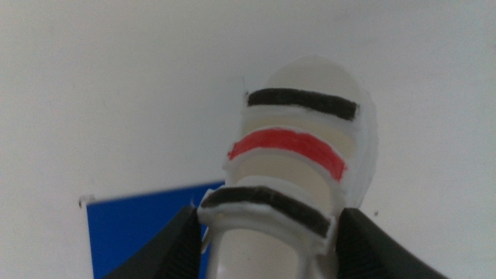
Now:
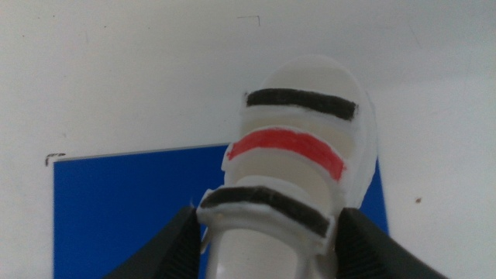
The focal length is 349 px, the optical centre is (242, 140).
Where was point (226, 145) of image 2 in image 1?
[226, 181]
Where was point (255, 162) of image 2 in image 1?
moved
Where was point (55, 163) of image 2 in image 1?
[87, 206]
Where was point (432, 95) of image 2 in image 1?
[383, 132]
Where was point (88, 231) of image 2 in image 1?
[120, 259]
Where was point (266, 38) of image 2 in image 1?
hidden
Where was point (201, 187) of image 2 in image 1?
hidden
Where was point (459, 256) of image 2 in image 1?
hidden
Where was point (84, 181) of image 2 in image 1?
[113, 219]
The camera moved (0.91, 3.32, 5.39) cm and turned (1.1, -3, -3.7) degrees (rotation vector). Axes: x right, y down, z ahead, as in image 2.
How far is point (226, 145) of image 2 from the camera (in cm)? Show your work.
Same point in image 1: (226, 181)
Lens distortion: small
With the camera's turn undone = (226, 181) rotated by (-1.1, 3, 3.7) degrees = (241, 187)
Parallax in y = 187 − 145 = 42 px
Pixels from centre = 187 − 140 = 47 px
Depth = (focal length × move down − pixels from centre × move ahead) ÷ parallax = (349 × 3.32 − 47 × 5.39) ÷ 42 = (1158.68 − 253.33) ÷ 42 = 905.35 ÷ 42 = 21.6 cm
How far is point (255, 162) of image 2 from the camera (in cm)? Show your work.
Same point in image 1: it moved, so can't triangulate
Estimated depth ≈ 10.6 cm
